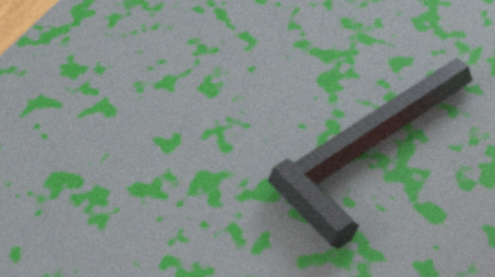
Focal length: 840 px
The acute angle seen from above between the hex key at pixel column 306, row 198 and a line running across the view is 36 deg.
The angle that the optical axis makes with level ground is 49 deg.
